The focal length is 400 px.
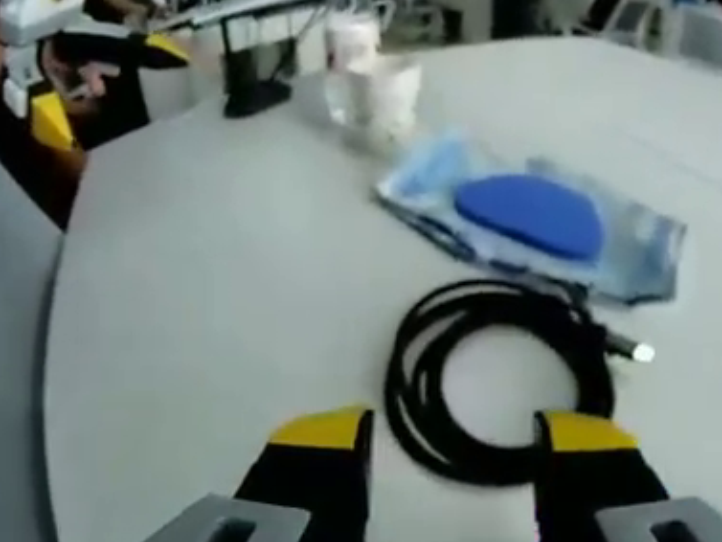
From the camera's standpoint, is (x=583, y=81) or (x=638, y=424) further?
(x=583, y=81)

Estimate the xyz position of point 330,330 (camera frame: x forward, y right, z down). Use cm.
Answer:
(21.8, -1.7, 3.2)

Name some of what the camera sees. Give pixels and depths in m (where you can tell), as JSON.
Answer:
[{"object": "cable", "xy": [495, 376]}, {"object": "blue pouch", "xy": [533, 219], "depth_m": 0.250}]

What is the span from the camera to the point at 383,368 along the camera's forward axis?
7.72 inches

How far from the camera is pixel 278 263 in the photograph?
0.871ft

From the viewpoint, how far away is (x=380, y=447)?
0.165 meters

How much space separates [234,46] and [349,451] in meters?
1.769

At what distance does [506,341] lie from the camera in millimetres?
197

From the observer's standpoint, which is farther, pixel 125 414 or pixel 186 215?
pixel 186 215

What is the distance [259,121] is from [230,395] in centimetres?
37.4

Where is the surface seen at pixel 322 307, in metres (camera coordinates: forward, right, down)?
(0.232, -0.022, 0.021)

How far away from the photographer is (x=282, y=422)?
7.09 inches

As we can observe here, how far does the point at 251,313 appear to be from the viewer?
0.234 m

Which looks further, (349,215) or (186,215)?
(186,215)

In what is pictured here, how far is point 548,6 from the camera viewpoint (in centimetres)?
267.6

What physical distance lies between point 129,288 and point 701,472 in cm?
35.8

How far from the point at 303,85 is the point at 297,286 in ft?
1.432

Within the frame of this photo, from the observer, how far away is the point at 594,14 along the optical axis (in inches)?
78.13
